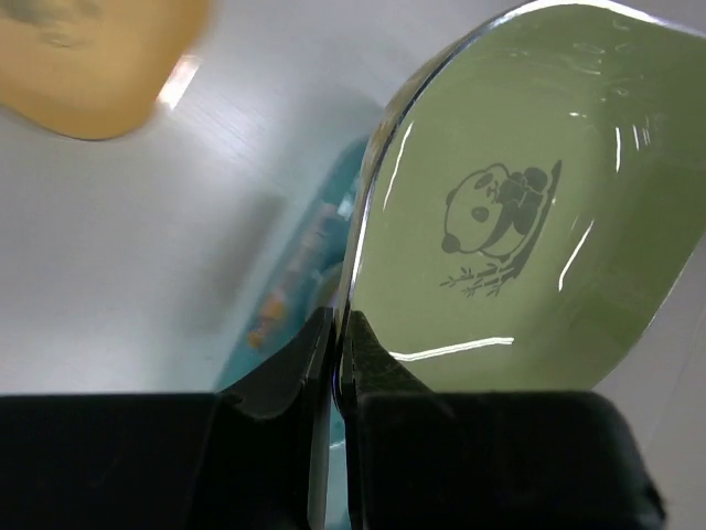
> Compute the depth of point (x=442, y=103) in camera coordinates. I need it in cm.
14.6 centimetres.
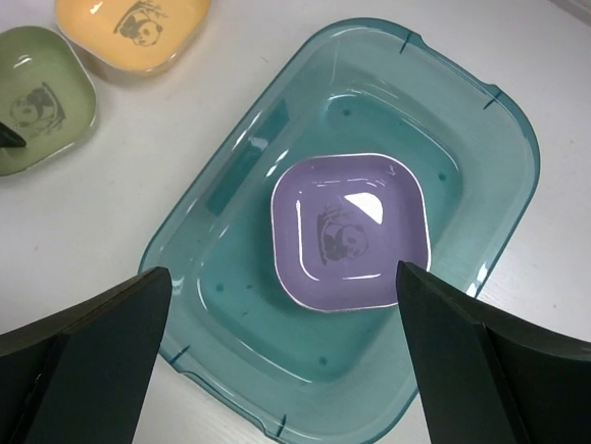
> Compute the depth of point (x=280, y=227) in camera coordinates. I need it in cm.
38.1 centimetres.
